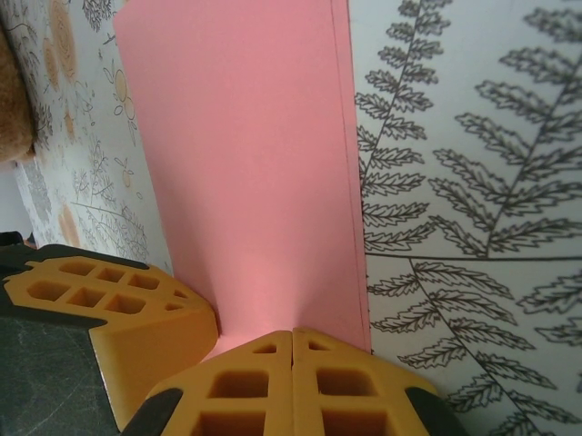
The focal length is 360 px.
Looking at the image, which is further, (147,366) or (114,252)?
(114,252)

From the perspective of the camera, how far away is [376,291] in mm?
70

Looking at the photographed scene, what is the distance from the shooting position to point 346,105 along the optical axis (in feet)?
0.21

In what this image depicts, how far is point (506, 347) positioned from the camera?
0.177 feet

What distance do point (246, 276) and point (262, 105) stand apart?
5.0 centimetres

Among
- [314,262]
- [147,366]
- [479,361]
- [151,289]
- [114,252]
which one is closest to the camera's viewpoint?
[479,361]

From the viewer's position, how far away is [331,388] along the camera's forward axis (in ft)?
0.24

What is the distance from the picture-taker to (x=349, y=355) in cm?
7.6

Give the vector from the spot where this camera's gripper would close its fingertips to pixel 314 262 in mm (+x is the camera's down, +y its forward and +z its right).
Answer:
(-24, -12, 4)

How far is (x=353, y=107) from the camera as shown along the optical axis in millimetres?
63

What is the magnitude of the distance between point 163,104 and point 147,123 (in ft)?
0.06

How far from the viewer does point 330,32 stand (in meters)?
0.06

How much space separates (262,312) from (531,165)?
0.08m

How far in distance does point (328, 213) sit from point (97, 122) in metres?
0.15

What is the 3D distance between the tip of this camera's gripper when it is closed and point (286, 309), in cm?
1.0

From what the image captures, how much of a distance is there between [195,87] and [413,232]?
73 mm

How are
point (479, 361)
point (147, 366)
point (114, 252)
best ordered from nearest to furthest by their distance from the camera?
point (479, 361), point (147, 366), point (114, 252)

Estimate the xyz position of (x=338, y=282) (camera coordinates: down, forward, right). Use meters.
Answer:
(0.014, 0.077, 0.010)

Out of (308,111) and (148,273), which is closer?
(308,111)

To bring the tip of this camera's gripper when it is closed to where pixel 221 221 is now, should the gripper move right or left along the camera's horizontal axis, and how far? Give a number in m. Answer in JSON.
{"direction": "left", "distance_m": 0.022}

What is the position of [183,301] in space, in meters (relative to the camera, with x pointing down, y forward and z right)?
(0.029, 0.125, -0.038)

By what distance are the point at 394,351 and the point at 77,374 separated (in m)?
0.09

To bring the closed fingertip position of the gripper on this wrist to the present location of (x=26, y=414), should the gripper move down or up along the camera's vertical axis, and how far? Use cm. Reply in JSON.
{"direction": "down", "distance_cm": 2.1}

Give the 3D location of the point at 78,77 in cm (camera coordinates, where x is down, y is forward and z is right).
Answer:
(-7.1, 18.0, -10.8)

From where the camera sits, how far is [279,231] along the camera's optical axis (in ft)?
0.29

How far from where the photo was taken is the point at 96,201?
0.21 metres

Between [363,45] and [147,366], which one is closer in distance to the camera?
[363,45]
